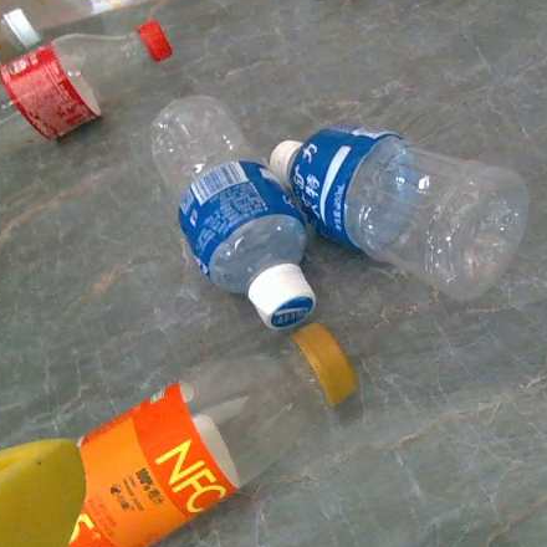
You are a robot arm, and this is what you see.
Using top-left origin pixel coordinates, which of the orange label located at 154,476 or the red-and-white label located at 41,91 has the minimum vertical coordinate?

the red-and-white label

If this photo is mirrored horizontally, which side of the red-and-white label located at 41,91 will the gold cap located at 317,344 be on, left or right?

left

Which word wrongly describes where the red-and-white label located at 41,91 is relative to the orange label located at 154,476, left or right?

right

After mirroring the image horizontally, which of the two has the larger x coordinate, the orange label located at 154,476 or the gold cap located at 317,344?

the orange label

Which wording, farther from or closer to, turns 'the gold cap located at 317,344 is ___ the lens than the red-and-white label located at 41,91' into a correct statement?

closer to

